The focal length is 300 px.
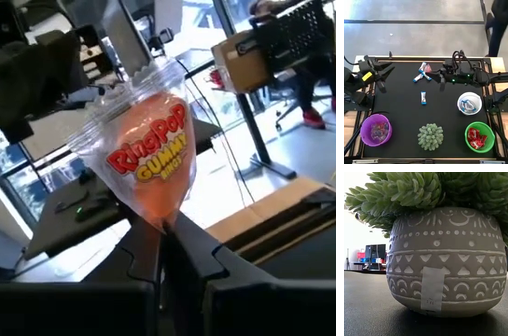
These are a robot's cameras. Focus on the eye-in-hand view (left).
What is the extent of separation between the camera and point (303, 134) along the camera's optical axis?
3.017m

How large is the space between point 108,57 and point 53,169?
3.189 m

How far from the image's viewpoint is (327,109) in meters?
3.193

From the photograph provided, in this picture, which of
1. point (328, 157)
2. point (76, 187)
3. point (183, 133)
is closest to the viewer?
point (183, 133)

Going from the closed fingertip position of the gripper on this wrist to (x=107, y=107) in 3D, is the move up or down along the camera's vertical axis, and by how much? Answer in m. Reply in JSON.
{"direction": "up", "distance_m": 0.037}

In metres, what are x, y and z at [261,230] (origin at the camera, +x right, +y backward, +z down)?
(0.201, -0.689, 0.137)

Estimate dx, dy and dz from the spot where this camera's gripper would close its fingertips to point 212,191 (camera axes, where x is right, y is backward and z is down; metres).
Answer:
(0.397, -2.720, 0.199)

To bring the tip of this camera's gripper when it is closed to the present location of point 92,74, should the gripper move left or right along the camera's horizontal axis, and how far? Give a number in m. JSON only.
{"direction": "left", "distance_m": 0.079}

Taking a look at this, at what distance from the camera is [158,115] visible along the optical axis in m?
0.089

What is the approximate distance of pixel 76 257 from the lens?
2.836 m

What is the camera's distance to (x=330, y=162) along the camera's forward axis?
2.434 meters

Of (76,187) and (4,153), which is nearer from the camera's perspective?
(76,187)

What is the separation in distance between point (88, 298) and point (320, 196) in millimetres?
743

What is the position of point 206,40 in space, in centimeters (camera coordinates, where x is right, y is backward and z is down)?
(43.8, -356.8, -148.2)

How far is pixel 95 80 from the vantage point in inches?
12.28

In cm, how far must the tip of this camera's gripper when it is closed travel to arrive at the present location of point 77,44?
18.2

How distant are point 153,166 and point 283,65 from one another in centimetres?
232.7

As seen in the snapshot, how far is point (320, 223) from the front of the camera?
645 millimetres

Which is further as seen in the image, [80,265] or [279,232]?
[80,265]

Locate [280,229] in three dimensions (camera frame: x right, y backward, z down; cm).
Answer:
(23.5, -66.8, 13.0)

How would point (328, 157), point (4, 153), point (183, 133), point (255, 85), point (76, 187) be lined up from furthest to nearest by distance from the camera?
point (4, 153)
point (328, 157)
point (255, 85)
point (76, 187)
point (183, 133)

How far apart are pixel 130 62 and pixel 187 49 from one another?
265.8 centimetres

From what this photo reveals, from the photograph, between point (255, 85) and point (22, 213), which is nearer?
point (255, 85)

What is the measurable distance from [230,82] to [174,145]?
2.315 metres

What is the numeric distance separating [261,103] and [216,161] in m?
0.943

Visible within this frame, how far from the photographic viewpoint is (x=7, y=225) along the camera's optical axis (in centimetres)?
333.0

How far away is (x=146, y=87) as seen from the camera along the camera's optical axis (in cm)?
9.1
